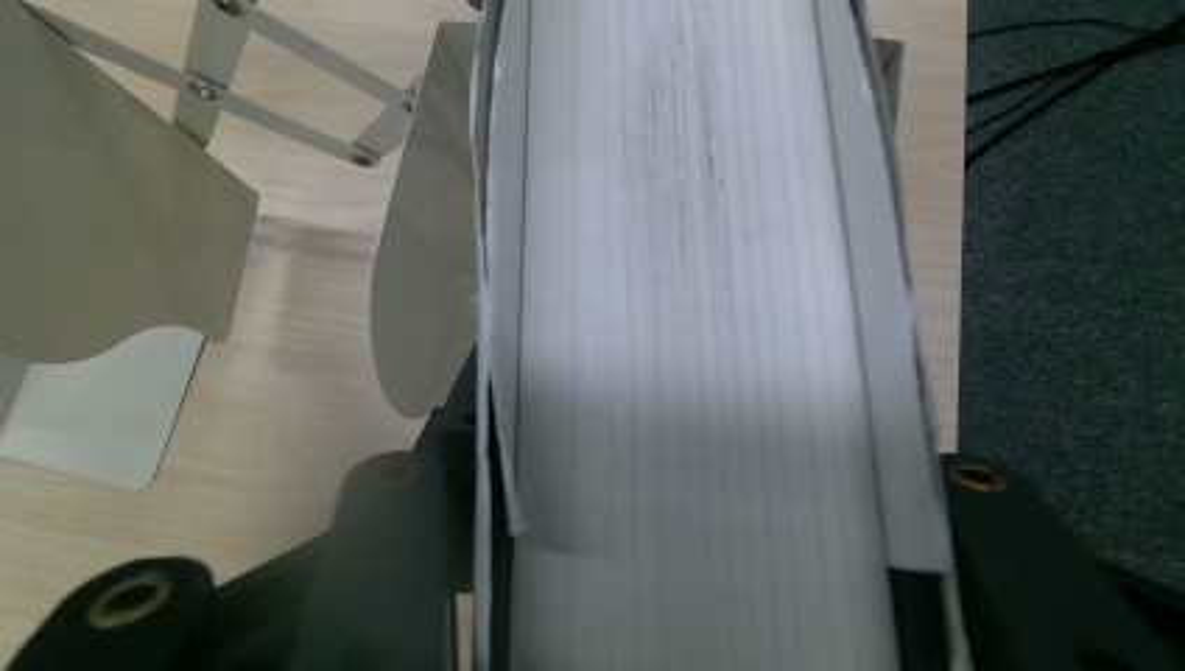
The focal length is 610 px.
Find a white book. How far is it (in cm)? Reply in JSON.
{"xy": [705, 398], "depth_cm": 7.2}
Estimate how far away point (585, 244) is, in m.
0.077
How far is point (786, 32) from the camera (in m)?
0.083
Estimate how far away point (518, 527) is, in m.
0.069
